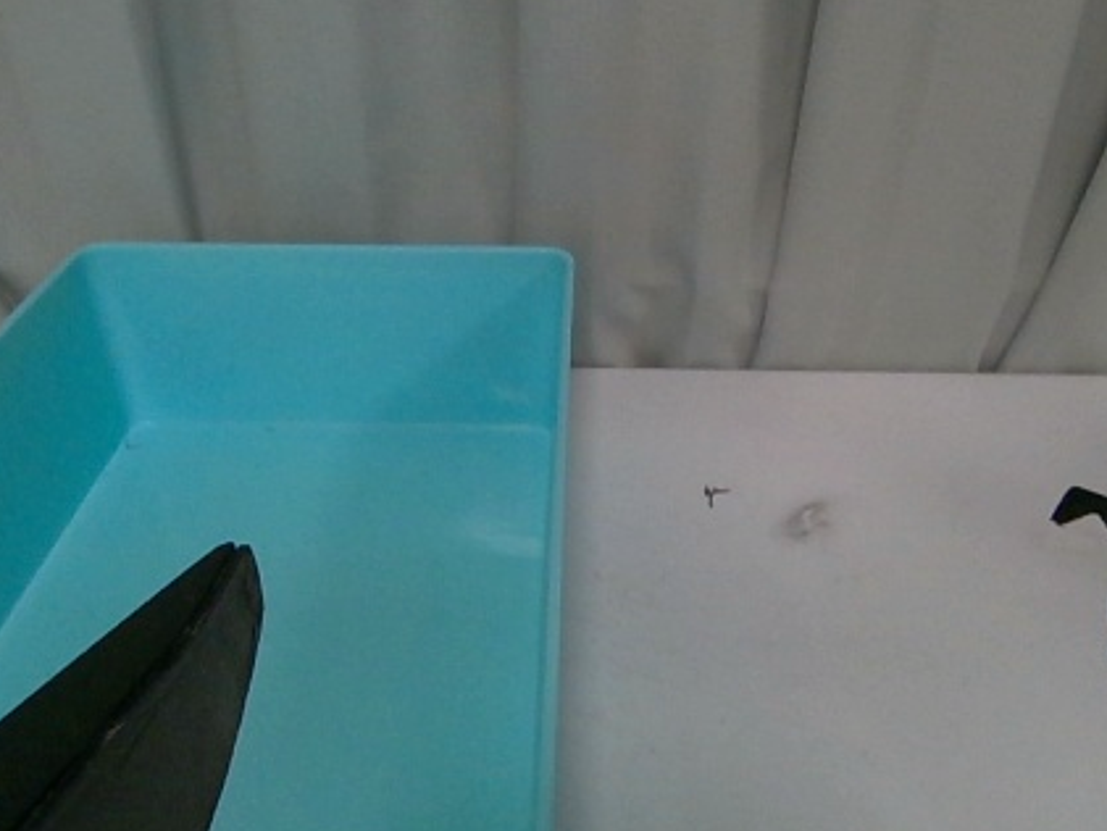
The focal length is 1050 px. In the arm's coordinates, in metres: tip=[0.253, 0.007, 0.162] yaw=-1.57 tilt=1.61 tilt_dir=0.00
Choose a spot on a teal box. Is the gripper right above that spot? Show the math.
Teal box: pixel (374, 645)
Where the gripper would land: below the image
Offset right in the image: about -0.081 m
Offset up in the image: about 0.237 m
Image right, in the arm's axes = (cos(yaw), sin(yaw)) = (cos(-1.57), sin(-1.57)) = (0.001, -1.000)
Image up, in the arm's axes = (-sin(yaw), cos(yaw)) = (1.000, 0.001)
Move = offset right * image right + offset up * image up = -0.081 * (0.001, -1.000) + 0.237 * (1.000, 0.001) = (0.237, 0.081) m
Target = tip + move = (0.253, 0.007) + (0.237, 0.081) = (0.490, 0.088) m
Length of the move = sqrt(0.237^2 + 0.081^2) = 0.250 m
Lined up (within 0.02 m)? 0.250 >= 0.02, so no
